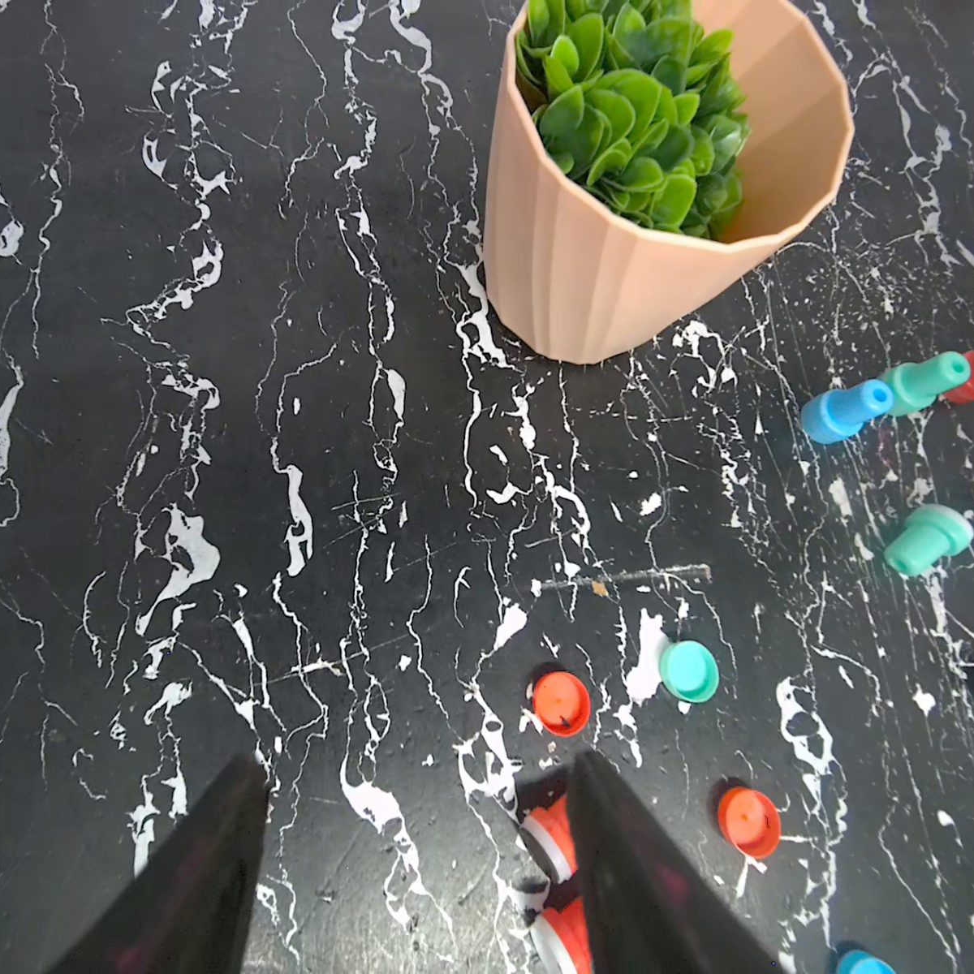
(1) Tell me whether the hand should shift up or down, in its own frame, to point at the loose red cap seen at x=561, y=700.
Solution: down
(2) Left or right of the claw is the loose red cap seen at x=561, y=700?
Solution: right
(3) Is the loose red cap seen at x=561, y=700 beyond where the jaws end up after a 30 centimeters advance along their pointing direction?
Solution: no
